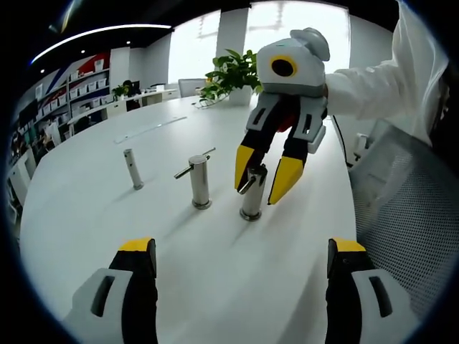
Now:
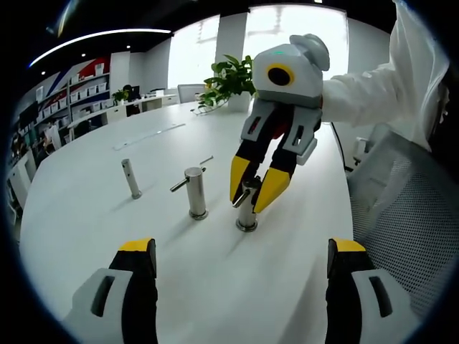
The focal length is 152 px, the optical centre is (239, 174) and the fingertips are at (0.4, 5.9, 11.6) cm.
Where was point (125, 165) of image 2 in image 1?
[127, 155]
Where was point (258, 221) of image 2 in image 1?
[262, 211]
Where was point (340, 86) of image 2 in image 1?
[344, 79]
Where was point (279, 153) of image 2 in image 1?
[290, 142]
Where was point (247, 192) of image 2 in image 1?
[252, 179]
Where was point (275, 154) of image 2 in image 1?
[286, 143]
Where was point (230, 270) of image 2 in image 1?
[234, 260]
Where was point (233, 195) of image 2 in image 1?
[238, 182]
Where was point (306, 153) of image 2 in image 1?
[317, 140]
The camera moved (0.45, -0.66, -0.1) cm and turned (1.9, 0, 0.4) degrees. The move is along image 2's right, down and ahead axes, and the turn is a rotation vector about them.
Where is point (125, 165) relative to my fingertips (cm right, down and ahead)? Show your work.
Match in image 1: (127, 155)
Lens distortion: too large to triangulate
Estimated depth ~ 16.7 cm
Right of the camera ~ -15.8 cm
Down from the camera ~ -1.2 cm
From the fingertips = (right, down, depth) - fingertips = (-15.8, -1.2, 16.7) - (0.4, 5.9, 11.6) = (-16.2, -7.1, 5.1) cm
Is that point where the fingertips would close? no
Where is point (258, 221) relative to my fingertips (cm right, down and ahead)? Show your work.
Match in image 1: (262, 211)
Lens distortion: small
Corrected for the turn = (262, 211) rotated by (-1.9, 0, -0.4) degrees = (262, 216)
Parallax in y = 216 - 221 = -5 px, too small to triangulate
Estimated depth ~ 18.7 cm
Right of the camera ~ 2.5 cm
Down from the camera ~ 6.1 cm
From the fingertips = (right, down, depth) - fingertips = (2.5, 6.1, 18.7) - (0.4, 5.9, 11.6) = (2.1, 0.2, 7.1) cm
Is that point where the fingertips would close? no
